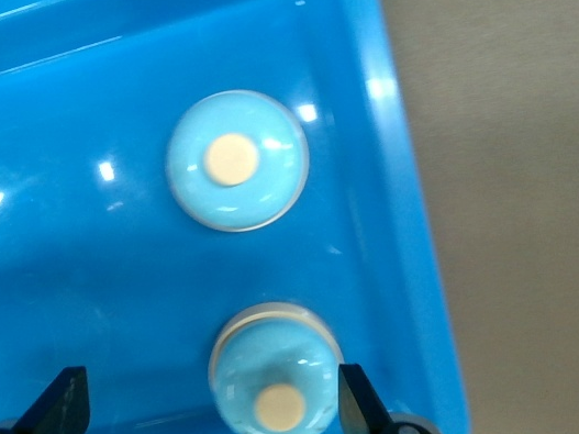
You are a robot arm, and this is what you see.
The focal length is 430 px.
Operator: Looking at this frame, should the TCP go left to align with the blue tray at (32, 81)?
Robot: yes
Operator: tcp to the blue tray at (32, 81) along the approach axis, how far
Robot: 6.2 cm
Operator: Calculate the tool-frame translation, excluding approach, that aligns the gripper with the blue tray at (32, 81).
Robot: left by 9.2 cm and up by 12.1 cm
